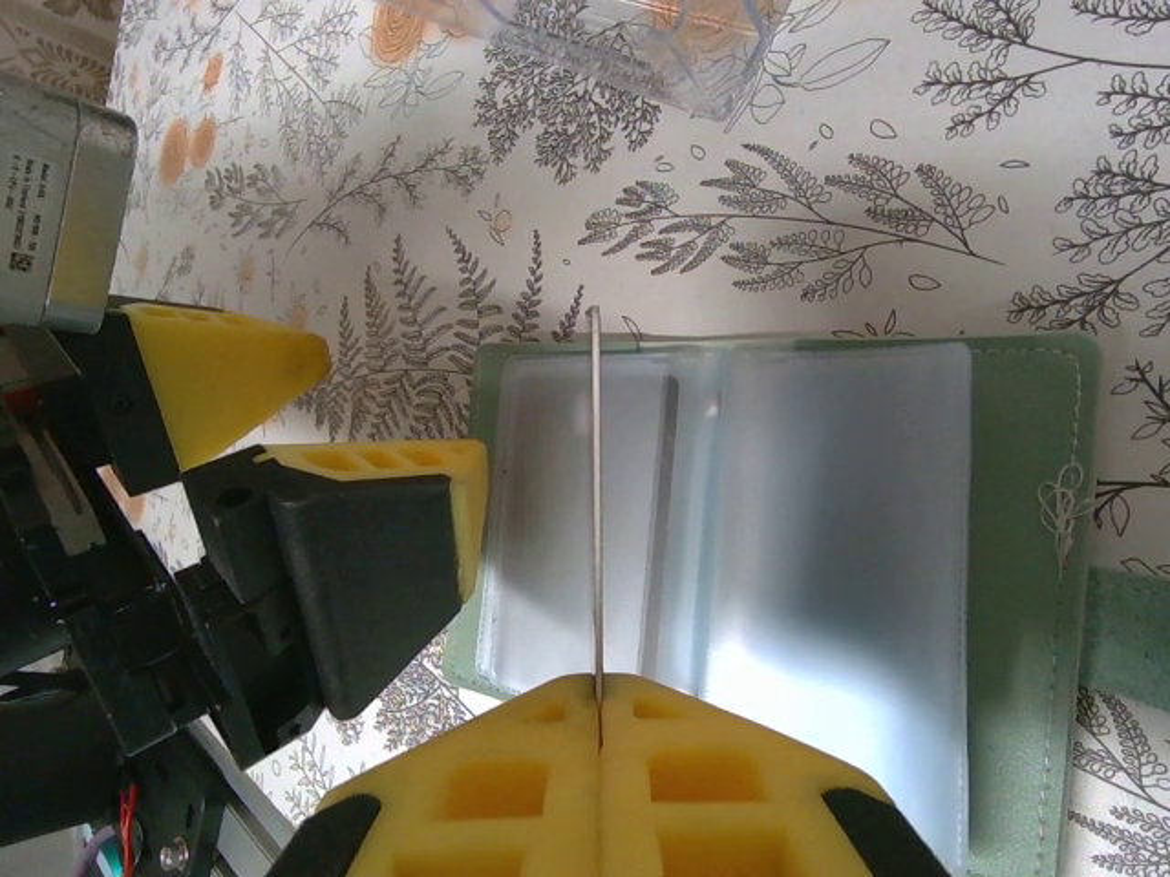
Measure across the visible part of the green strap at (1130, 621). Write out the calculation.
Real size ≈ 2.1 cm
Opposite edges: (1124, 695), (1134, 577)
Size in pixels = √((1134 − 1124)² + (695 − 577)²) = 118 px
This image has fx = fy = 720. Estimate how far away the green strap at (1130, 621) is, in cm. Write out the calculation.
Distance from the camera = focal length × real size / size in pixels = 720 × 2.1 / 118 = 12.8 cm
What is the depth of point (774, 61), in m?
0.176
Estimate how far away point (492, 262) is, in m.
0.233
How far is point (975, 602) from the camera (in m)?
0.137
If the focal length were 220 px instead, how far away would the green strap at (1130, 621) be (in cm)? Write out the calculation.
Distance from the camera = focal length × real size / size in pixels = 220 × 2.1 / 118 = 3.9 cm
